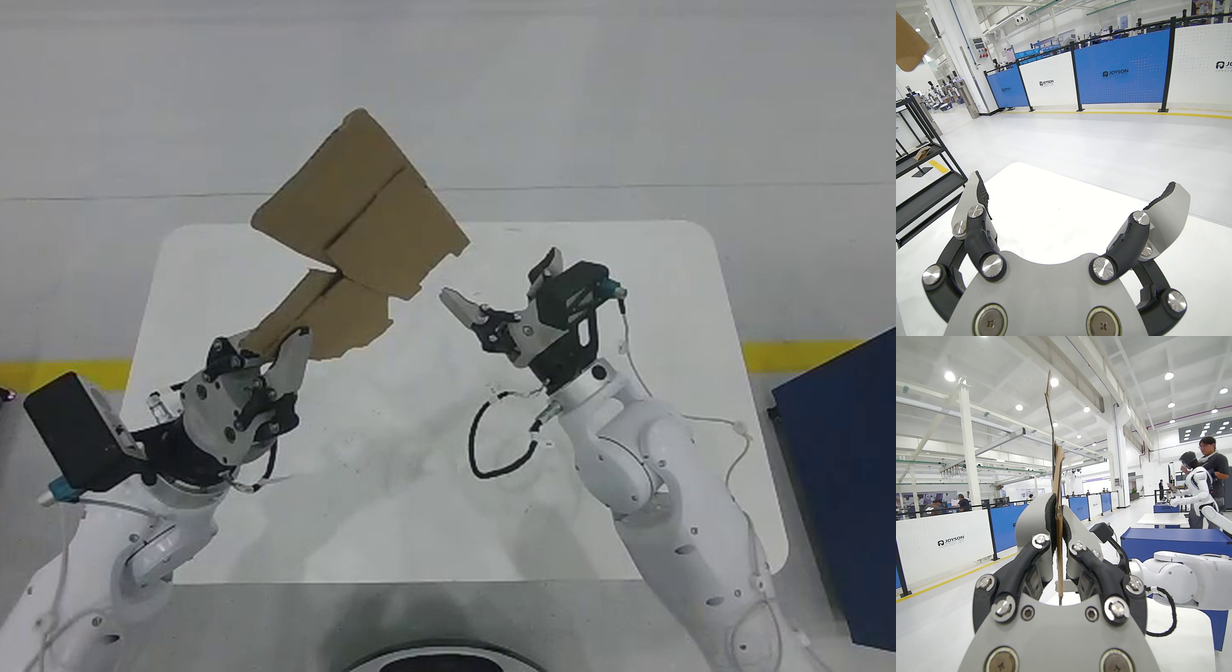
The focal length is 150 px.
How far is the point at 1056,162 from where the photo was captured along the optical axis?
178.6 centimetres

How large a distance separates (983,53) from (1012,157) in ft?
10.34

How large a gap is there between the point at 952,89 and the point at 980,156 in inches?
143.13

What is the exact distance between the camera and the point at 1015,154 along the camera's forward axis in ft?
6.91

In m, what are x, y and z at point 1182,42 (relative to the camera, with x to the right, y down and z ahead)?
(1.443, -1.503, 1.793)

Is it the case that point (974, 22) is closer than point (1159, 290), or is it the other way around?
point (1159, 290)

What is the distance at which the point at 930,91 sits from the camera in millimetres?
3962

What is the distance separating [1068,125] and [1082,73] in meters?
1.00

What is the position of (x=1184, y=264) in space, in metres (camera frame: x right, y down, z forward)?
(0.241, 0.195, 0.309)

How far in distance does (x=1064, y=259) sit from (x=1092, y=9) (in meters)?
4.62

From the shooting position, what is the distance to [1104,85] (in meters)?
2.56

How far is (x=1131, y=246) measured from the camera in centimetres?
7.2

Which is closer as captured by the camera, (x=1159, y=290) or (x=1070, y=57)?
(x=1159, y=290)

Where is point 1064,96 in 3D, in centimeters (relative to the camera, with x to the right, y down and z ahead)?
(-3.2, -140.4, 304.1)

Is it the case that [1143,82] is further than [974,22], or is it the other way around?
[974,22]

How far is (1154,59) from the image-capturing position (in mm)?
2044

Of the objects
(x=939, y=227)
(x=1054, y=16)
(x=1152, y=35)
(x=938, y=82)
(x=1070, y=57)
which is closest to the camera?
(x=939, y=227)

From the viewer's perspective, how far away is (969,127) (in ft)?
11.98

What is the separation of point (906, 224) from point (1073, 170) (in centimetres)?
140.1

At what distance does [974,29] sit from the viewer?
3.07m

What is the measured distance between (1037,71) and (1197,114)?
2820mm

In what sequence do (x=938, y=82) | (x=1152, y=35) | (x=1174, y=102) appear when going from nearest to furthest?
(x=1152, y=35), (x=1174, y=102), (x=938, y=82)

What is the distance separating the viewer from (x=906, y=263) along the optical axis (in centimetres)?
39.4
